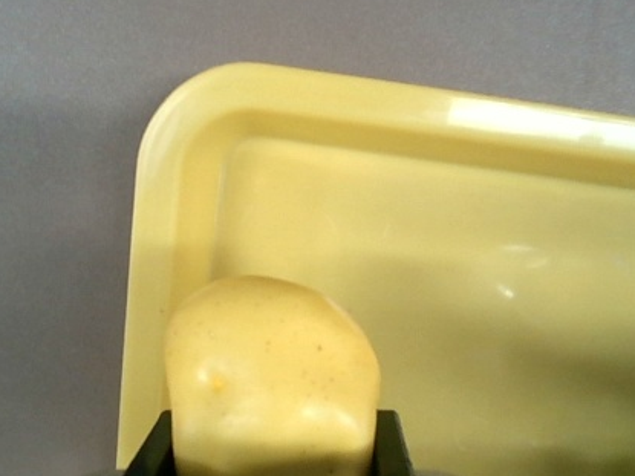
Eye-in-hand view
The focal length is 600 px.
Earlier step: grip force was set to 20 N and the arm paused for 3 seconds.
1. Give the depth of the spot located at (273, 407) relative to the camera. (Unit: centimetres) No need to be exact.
About 12cm
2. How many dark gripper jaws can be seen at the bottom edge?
Two
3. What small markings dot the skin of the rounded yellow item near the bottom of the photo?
Specks
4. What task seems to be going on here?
The gripper seems to be picking up a potato from a yellow tray or placing it there.
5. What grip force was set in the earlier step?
20 N
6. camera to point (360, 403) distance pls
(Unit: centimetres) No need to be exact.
About 13cm
